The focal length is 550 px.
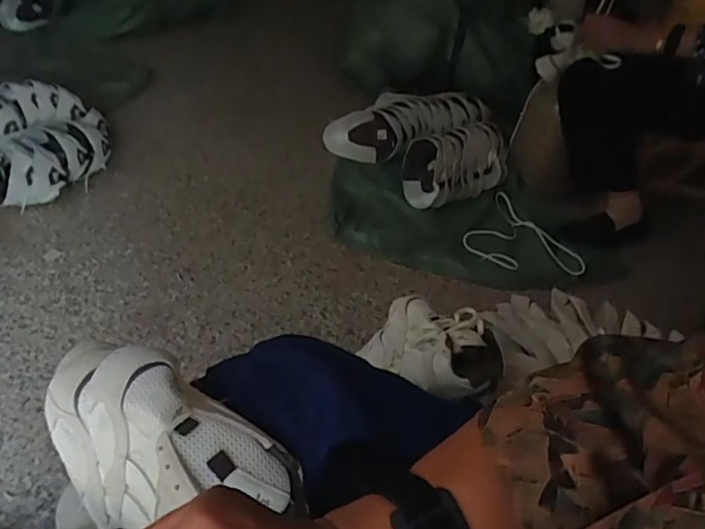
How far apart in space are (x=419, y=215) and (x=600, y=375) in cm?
121.2

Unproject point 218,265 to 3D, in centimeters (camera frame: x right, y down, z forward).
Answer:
(-30.0, 0.2, 120.9)

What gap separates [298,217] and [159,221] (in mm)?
341

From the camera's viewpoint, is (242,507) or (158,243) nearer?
(242,507)

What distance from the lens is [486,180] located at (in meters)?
1.60

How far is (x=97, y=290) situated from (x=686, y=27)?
1.37 meters

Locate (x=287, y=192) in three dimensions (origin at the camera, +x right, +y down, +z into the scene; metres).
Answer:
(-0.172, -0.191, 1.431)

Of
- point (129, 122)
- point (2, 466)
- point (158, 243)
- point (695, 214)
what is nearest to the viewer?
point (2, 466)

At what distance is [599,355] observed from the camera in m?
0.32

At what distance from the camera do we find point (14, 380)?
3.048 feet

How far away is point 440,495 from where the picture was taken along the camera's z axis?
290mm

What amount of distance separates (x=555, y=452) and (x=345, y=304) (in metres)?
0.88

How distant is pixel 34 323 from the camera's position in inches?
40.30

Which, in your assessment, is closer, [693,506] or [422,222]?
[693,506]

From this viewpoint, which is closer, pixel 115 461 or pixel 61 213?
pixel 115 461

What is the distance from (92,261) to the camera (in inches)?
46.40

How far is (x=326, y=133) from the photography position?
1.74 m

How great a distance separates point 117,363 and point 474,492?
0.945ft

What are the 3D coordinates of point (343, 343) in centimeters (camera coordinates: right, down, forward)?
(-1.9, 15.7, 109.1)

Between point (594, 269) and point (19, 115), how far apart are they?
153.0 centimetres

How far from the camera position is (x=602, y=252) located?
1.38m

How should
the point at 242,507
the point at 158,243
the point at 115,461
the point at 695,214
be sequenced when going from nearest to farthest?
1. the point at 242,507
2. the point at 115,461
3. the point at 158,243
4. the point at 695,214

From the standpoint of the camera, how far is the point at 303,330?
3.561 ft
